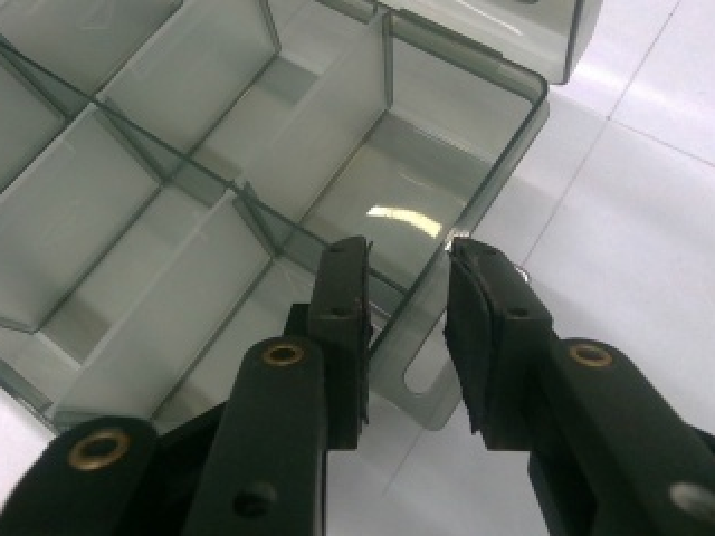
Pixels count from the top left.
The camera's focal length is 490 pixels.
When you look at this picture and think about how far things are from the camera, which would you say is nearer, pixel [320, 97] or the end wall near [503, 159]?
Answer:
The end wall near [503, 159]
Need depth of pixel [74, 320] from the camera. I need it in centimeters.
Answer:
15.1 cm
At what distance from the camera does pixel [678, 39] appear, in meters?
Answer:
0.167 m
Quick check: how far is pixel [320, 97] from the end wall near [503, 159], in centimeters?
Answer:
5.1 cm
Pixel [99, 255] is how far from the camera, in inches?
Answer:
6.2 in
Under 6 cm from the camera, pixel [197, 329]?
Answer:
Nope
